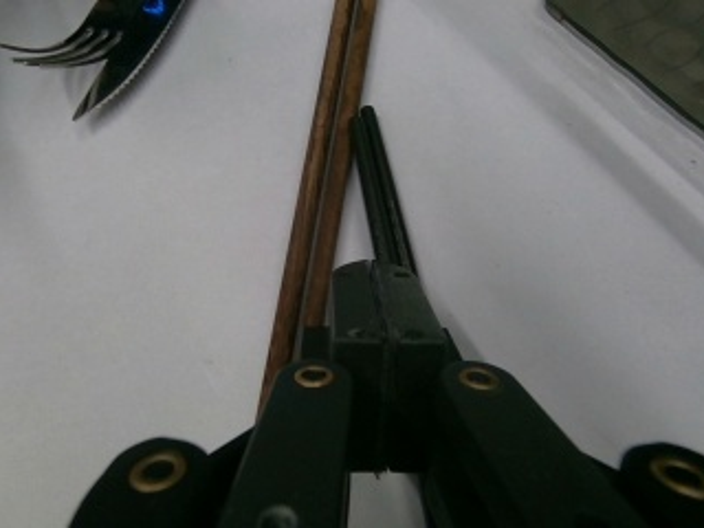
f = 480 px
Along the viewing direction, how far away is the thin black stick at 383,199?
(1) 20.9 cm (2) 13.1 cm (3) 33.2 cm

(2) 13.1 cm

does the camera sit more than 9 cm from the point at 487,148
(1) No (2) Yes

(2) Yes

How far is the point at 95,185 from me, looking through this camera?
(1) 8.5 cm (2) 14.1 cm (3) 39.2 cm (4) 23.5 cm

(2) 14.1 cm

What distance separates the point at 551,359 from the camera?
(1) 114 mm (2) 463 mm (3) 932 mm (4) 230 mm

(1) 114 mm

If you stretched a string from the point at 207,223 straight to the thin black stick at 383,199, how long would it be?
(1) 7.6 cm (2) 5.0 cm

(2) 5.0 cm

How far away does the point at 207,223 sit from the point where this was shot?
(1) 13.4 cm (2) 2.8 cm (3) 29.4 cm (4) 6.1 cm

(1) 13.4 cm

